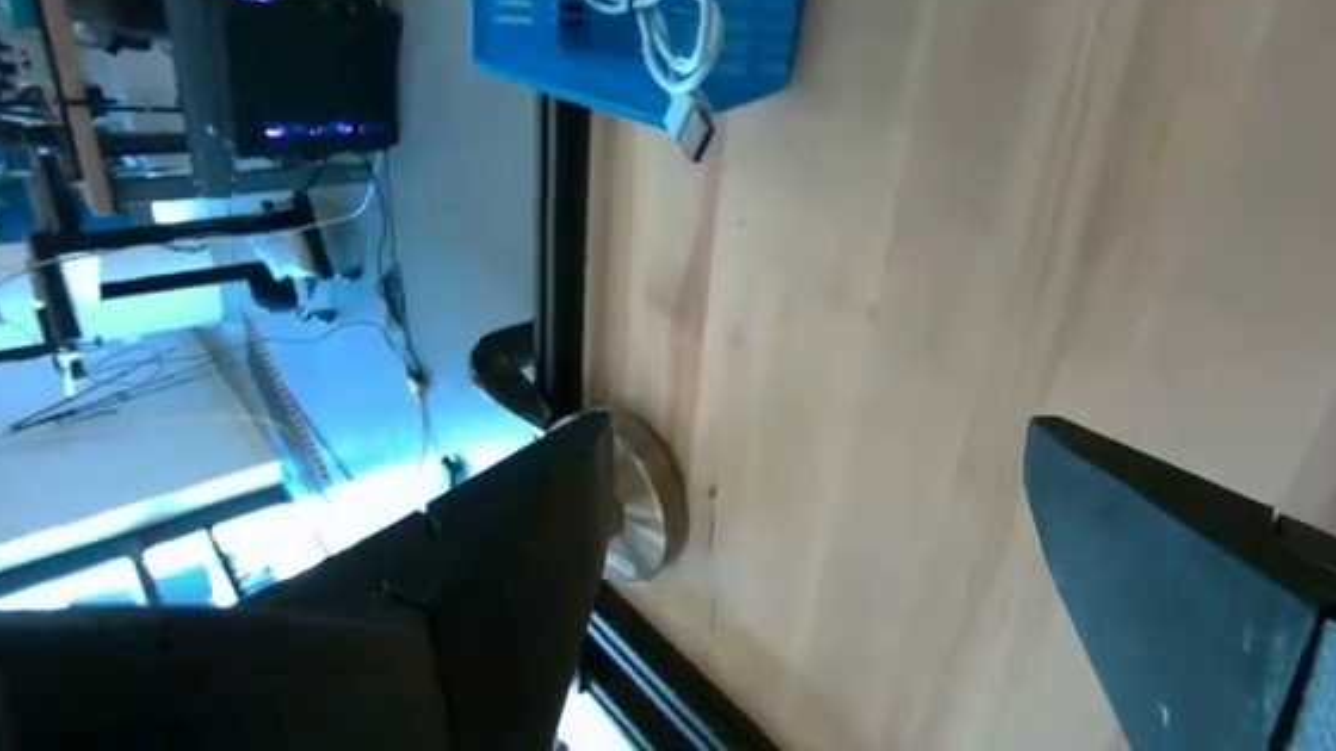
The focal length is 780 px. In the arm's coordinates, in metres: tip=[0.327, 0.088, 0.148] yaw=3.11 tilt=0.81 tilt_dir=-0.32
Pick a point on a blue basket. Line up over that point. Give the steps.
Blue basket: at (552, 46)
Where the gripper would land: (1170, 342)
Error right in the picture: about -0.256 m
Error up in the picture: about 0.113 m
Picture right, in the arm's axes = (cos(yaw), sin(yaw)) = (cos(3.11), sin(3.11)) = (-1.000, 0.032)
Picture up, in the arm's axes = (-sin(yaw), cos(yaw)) = (-0.032, -1.000)
Move = error right * picture right + error up * picture up = -0.256 * (-1.000, 0.032) + 0.113 * (-0.032, -1.000) = (0.252, -0.121) m
Goal = tip + move = (0.327, 0.088) + (0.252, -0.121) = (0.579, -0.033) m
Distance to move = sqrt(0.252^2 + (-0.121)^2) = 0.280 m
Lined up before moving (within 0.02 m)? 0.280 >= 0.02, so no
